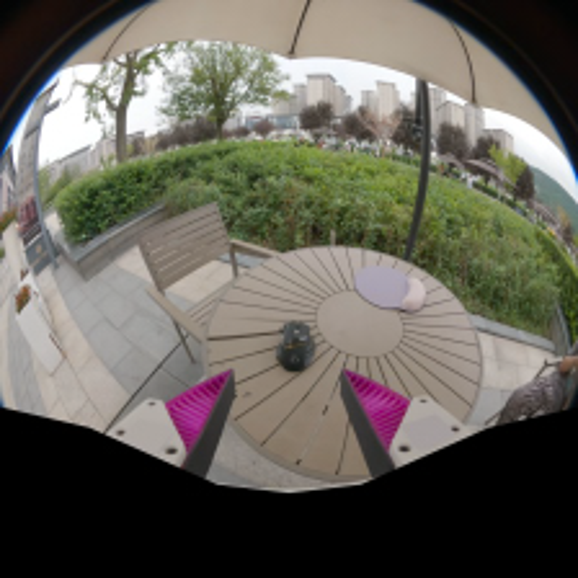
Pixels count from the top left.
The round wooden slatted table at (x=318, y=396) is how far from the camera? Give it in inches. Digits only.
16.2
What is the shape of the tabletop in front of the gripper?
Round, with radiating slats.
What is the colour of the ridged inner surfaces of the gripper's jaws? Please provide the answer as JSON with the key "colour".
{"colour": "magenta"}
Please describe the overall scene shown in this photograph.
The photograph shows an outdoor seating area with a slatted table and a chair beneath a parasol, viewed through a wide-angle lens. A small dark object and a flat mat rest on the table, and the jaws of a gripper are visible in the foreground. Beyond a hedge, there are trees and tall buildings under a pale sky.
